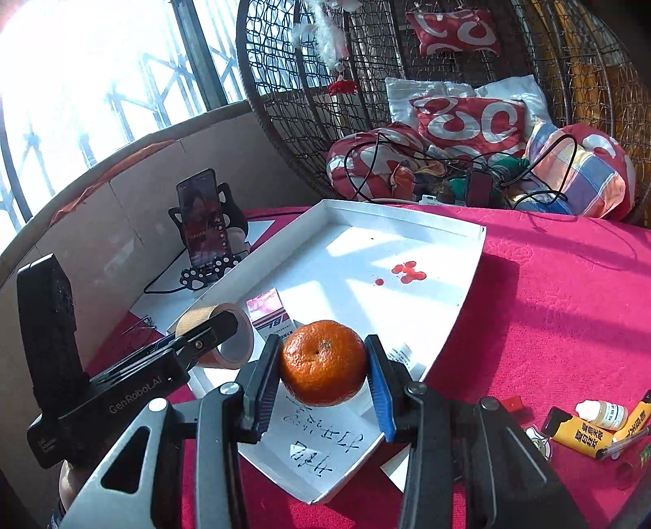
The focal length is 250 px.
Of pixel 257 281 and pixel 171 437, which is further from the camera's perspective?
pixel 257 281

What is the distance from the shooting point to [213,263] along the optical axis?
348mm

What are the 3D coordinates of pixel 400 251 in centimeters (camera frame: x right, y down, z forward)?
(9.7, -2.9, 30.2)

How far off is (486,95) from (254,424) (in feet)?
3.249

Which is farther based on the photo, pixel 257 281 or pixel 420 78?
pixel 420 78

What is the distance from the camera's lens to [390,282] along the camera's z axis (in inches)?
10.57

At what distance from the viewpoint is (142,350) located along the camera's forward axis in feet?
0.526

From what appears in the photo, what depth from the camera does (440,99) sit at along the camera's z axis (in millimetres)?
561

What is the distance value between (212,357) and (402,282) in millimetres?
201

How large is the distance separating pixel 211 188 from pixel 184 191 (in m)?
0.051

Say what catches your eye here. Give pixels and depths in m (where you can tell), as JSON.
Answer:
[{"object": "tape roll", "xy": [228, 337]}, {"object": "orange mandarin", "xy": [324, 362], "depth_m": 0.098}]

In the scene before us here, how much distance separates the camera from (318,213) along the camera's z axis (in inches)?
15.16

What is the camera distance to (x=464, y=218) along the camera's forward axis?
0.320m

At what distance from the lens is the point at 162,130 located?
423mm

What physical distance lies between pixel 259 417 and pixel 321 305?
0.204m

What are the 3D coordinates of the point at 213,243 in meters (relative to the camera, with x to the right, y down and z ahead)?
(-0.163, -0.047, 0.346)

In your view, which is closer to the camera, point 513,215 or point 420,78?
point 513,215

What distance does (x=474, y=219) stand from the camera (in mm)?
314
